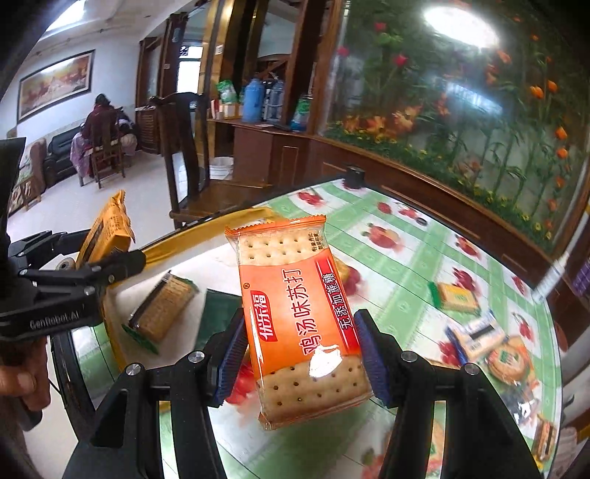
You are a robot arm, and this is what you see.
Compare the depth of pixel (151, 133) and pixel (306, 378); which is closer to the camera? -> Looks like pixel (306, 378).
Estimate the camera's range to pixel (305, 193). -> Looks like 53.7 cm.
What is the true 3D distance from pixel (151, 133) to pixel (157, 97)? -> 323.2 cm
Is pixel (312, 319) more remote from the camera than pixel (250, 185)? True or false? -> False.
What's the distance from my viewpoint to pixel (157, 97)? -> 54.2 cm.
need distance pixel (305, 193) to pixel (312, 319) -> Straight line: 46.4 cm.
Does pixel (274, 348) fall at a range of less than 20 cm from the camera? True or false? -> True.
